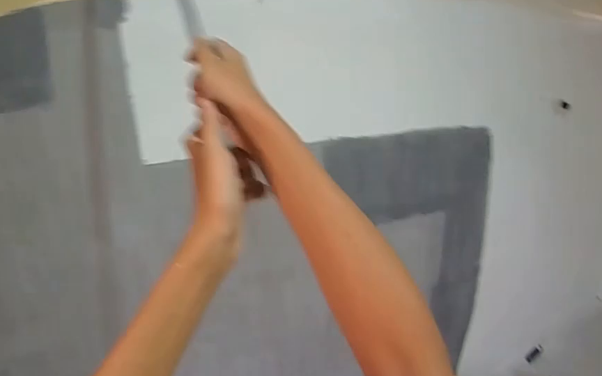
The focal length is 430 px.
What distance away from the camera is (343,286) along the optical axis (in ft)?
1.160

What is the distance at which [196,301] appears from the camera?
346mm

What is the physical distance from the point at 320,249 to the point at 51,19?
0.947 meters

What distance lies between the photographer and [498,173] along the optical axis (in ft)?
5.466

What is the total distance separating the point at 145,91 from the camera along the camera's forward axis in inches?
41.74

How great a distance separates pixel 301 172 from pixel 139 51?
2.784ft

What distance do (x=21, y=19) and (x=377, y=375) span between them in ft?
3.541

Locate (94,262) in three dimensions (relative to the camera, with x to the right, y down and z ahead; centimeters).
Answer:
(-59.0, 21.6, 112.3)

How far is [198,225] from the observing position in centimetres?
35.5

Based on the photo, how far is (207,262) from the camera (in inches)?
13.75

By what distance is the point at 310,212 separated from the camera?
1.206 ft

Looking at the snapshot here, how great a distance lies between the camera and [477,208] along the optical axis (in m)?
1.683

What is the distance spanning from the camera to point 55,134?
38.12 inches

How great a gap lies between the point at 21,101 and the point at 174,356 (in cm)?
89.6

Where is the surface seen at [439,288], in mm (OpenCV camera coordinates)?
(619, 414, 1761)

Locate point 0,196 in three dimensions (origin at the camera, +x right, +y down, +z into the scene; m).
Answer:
(-0.793, 0.015, 0.940)
